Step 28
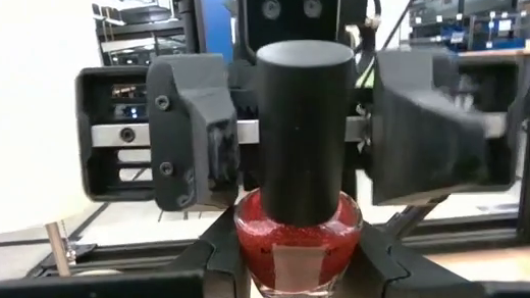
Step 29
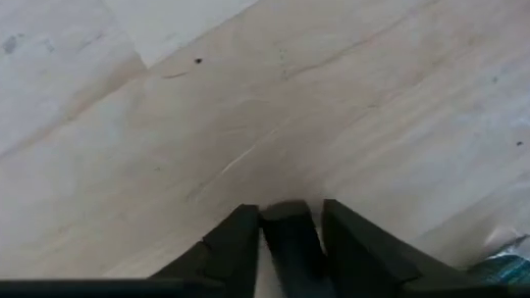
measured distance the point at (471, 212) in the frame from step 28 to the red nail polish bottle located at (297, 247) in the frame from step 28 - 0.593 m
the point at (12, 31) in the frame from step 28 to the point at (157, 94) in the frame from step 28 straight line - 0.229 m
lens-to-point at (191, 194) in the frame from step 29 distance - 0.105 m
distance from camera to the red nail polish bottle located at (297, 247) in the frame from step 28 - 0.065 m
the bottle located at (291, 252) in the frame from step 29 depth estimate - 0.097 m
